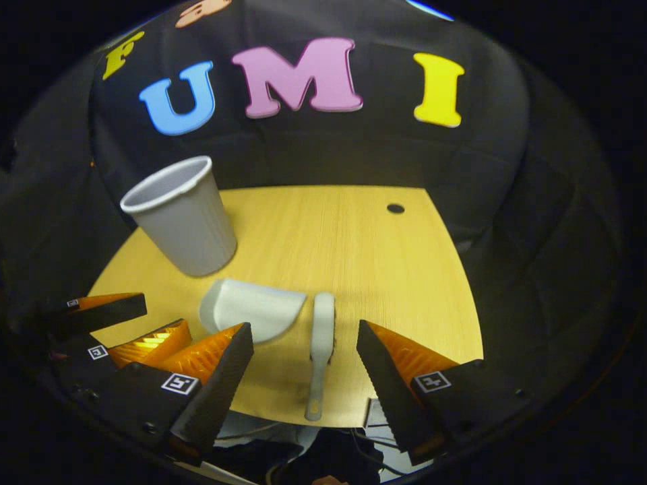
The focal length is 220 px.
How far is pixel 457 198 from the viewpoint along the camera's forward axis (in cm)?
70.0

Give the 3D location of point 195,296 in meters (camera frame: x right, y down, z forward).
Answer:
(-0.283, 0.138, 0.406)

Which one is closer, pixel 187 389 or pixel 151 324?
pixel 187 389

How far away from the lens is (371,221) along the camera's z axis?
1.916ft

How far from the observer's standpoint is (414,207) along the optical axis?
0.623m

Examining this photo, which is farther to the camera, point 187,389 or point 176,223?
point 176,223

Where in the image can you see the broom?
(322, 336)

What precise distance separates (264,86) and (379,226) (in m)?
0.588

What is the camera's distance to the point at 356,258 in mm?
491

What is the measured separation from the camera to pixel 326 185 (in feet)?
2.412

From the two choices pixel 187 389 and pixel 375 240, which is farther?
pixel 375 240

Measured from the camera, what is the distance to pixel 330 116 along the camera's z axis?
548mm

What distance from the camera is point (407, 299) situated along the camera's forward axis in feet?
1.292

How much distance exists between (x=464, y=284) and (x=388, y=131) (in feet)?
1.735

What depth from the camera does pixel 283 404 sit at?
0.822 ft

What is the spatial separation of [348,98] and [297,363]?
745mm

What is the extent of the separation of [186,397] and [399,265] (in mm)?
466

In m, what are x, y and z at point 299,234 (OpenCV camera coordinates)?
(-0.063, -0.025, 0.567)
